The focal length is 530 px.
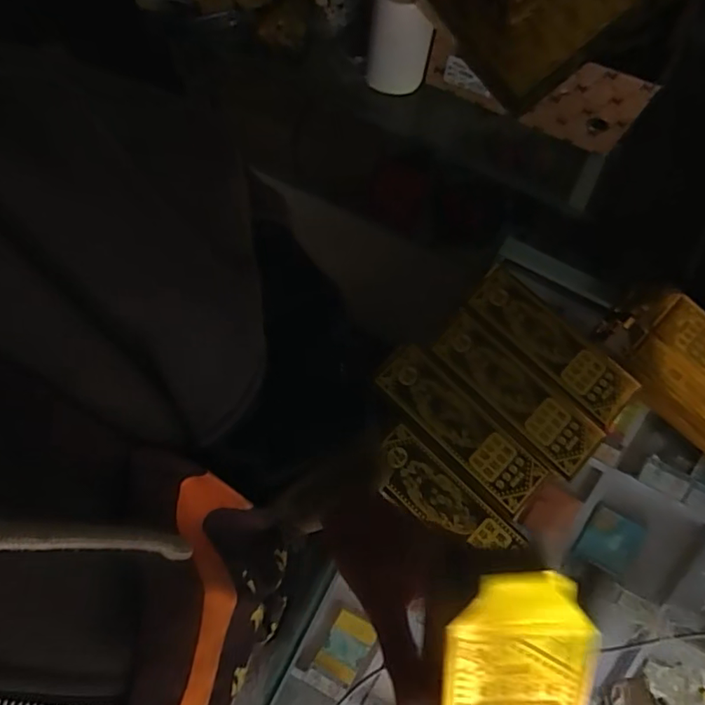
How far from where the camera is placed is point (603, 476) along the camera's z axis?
0.62m

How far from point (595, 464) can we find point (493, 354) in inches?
8.30

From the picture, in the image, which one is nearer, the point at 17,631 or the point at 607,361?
the point at 17,631

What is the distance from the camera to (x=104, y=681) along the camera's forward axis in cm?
21.0

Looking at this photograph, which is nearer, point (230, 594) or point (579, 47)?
point (230, 594)

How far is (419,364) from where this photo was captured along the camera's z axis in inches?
20.98

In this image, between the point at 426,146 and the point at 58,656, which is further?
the point at 426,146

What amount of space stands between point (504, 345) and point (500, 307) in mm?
43

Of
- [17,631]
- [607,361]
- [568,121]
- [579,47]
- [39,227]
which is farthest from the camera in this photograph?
[568,121]

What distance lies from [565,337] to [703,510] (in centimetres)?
27.1

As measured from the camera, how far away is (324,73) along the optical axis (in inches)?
26.16

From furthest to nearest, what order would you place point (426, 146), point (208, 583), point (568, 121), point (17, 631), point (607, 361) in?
point (426, 146), point (568, 121), point (607, 361), point (208, 583), point (17, 631)

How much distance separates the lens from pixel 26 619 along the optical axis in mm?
193

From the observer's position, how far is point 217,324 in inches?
11.52

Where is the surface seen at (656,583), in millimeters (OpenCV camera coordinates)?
(356, 270, 616)

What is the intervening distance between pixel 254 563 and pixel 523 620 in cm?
19.6

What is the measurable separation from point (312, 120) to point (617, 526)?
62.9 cm

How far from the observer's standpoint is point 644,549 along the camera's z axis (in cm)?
61.0

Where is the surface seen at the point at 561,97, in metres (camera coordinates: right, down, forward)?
(0.229, -0.280, 0.577)

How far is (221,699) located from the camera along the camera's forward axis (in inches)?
12.02

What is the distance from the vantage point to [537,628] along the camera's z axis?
0.23 m

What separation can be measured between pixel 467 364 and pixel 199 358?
1.049ft

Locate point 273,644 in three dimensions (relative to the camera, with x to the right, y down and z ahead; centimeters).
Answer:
(-7.1, 26.4, 47.6)
